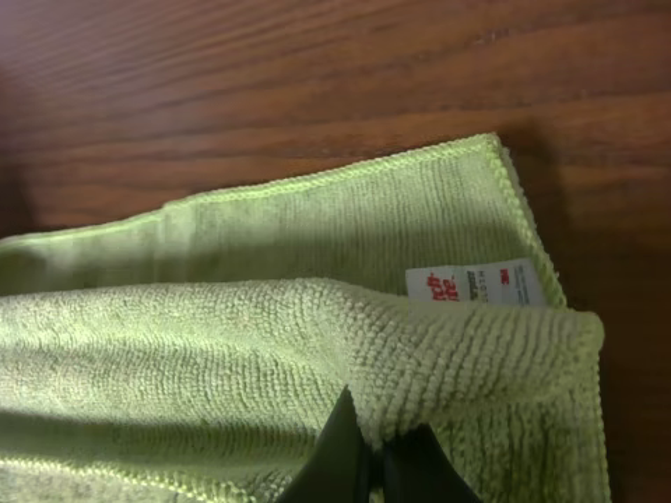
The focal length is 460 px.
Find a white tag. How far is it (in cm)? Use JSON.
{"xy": [503, 281], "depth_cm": 12.2}
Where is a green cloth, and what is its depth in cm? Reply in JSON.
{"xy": [153, 341], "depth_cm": 15.8}
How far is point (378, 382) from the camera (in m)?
0.081
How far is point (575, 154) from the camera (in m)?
0.125
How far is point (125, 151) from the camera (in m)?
0.213
